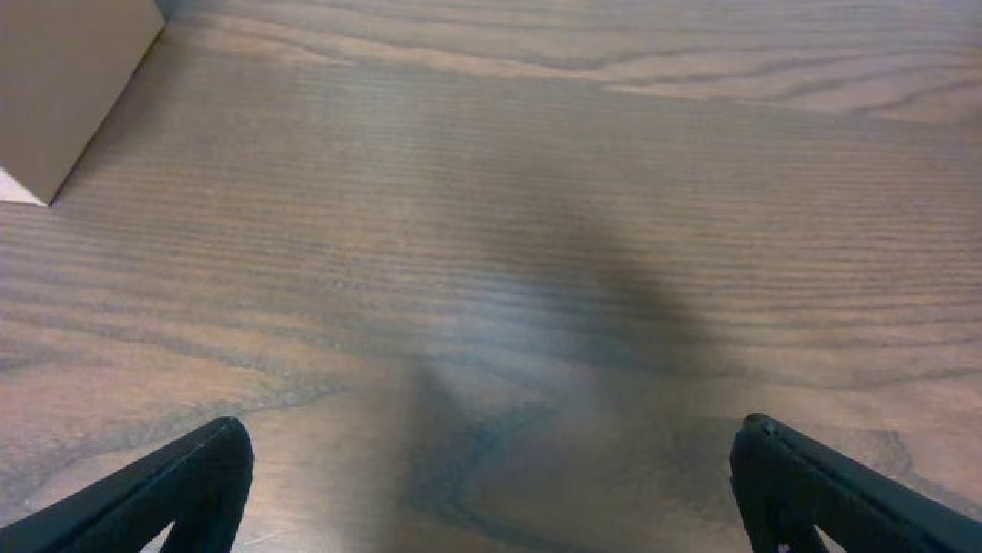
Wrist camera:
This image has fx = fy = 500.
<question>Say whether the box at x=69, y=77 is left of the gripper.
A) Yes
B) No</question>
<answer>A</answer>
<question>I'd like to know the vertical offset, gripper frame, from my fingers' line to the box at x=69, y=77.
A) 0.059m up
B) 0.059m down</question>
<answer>A</answer>
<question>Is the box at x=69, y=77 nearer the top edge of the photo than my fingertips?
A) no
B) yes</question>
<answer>B</answer>
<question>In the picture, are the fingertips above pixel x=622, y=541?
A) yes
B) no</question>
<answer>A</answer>
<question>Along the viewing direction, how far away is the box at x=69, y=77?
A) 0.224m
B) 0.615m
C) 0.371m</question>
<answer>A</answer>
